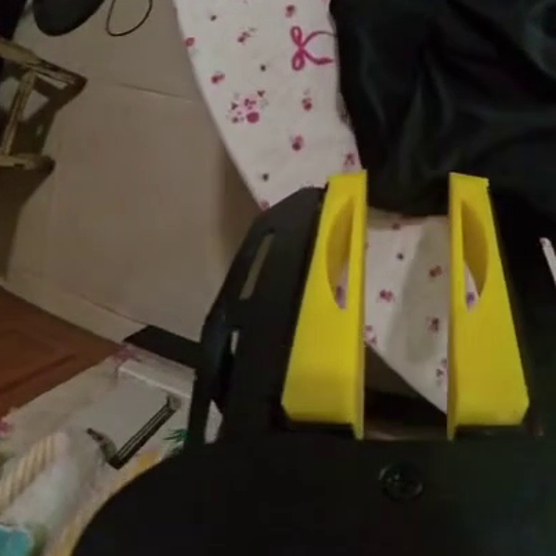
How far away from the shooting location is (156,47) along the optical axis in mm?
999

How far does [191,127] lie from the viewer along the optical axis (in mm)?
999

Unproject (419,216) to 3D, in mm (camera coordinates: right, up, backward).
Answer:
(64, 27, -168)

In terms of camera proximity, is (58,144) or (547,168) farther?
(58,144)

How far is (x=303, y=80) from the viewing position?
0.568 feet

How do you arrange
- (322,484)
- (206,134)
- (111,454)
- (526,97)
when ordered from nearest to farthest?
(322,484), (526,97), (111,454), (206,134)

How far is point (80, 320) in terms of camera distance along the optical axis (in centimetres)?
120.8

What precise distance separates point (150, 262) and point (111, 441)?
0.595 m

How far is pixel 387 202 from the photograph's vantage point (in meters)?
0.166

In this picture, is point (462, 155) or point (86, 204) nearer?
point (462, 155)

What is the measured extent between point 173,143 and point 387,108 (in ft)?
3.163

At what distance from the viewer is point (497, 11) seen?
0.449 feet

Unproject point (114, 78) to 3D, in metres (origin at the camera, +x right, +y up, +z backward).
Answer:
(-0.530, 0.549, -1.053)

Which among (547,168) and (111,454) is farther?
(111,454)

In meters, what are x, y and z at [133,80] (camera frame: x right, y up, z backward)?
(-0.455, 0.531, -1.034)

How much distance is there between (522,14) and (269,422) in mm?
203

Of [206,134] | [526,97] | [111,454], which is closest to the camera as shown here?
[526,97]

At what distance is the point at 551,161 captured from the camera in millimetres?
142

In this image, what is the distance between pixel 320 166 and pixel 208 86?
0.073 metres

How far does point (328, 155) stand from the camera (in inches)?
6.95

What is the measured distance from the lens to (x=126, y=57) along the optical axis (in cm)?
103.2

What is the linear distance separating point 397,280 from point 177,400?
2.219 ft
